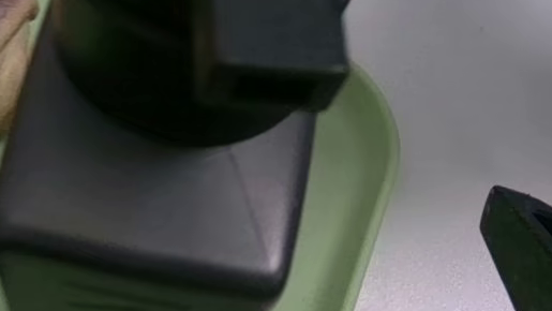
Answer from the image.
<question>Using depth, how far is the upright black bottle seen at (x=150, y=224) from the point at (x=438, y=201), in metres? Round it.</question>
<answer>0.15m</answer>
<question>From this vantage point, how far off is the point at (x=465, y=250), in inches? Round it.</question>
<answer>8in</answer>
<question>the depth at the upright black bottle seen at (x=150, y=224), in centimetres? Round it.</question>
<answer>7cm</answer>
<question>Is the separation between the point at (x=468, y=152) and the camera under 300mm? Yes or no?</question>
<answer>Yes</answer>
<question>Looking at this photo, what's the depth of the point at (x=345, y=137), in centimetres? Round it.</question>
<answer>21cm</answer>
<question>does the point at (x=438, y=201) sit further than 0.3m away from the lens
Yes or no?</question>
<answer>No</answer>
